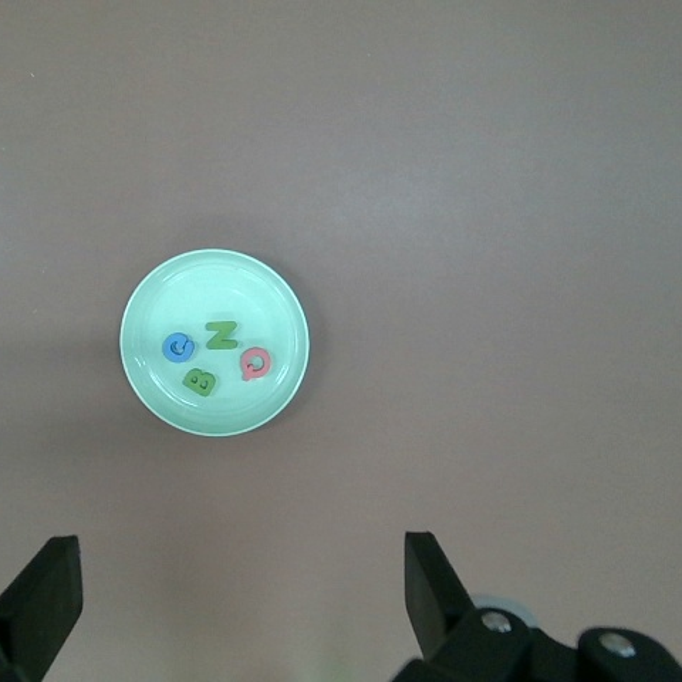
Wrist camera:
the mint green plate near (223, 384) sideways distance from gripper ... 0.045 m to the left
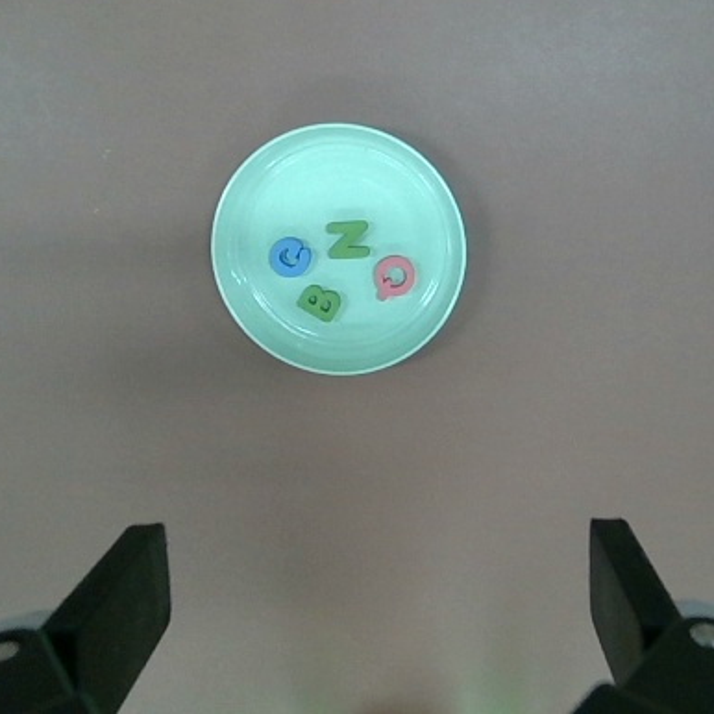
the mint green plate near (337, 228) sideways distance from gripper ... 0.056 m to the left
